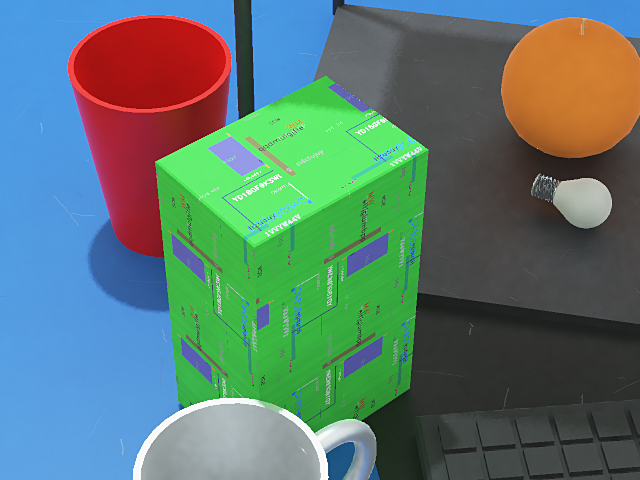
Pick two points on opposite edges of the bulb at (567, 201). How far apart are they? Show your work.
Real size ~ 3.9 cm
Opposite edges: (543, 199), (611, 205)
Size in the image = sqrt((611 - 543)**2 + (205 - 199)**2) = 68 px
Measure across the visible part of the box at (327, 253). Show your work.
Real size ~ 11.7 cm
Opposite edges: (166, 269), (420, 244)
Size in the image = sqrt((420 - 166)**2 + (269 - 244)**2) = 255 px
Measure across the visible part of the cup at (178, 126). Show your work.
Real size ~ 7.5 cm
Opposite edges: (91, 152), (226, 113)
Size in the image = sqrt((226 - 91)**2 + (152 - 113)**2) = 141 px
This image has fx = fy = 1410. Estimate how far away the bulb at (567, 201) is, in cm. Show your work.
Depth = focal length * real size / size in the image = 1410 * 3.9 / 68 = 80.9 cm
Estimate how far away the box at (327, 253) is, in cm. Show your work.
Depth = focal length * real size / size in the image = 1410 * 11.7 / 255 = 64.7 cm
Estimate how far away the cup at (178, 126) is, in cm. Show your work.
Depth = focal length * real size / size in the image = 1410 * 7.5 / 141 = 75.0 cm
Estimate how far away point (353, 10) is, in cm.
95.4
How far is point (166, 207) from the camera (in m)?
0.616
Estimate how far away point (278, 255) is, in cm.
58.0
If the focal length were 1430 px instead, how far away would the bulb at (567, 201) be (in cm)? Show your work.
Depth = focal length * real size / size in the image = 1430 * 3.9 / 68 = 82.0 cm
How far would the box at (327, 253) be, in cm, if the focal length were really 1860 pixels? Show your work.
Depth = focal length * real size / size in the image = 1860 * 11.7 / 255 = 85.3 cm
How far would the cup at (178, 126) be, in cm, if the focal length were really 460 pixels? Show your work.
Depth = focal length * real size / size in the image = 460 * 7.5 / 141 = 24.5 cm
